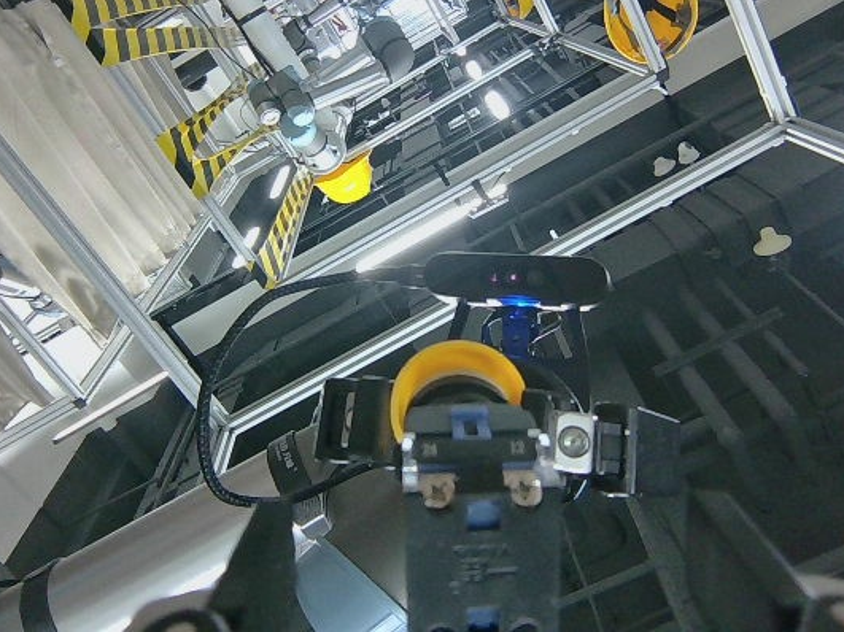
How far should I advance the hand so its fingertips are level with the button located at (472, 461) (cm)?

6.4 centimetres

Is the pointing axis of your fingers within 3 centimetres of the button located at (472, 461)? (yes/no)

yes

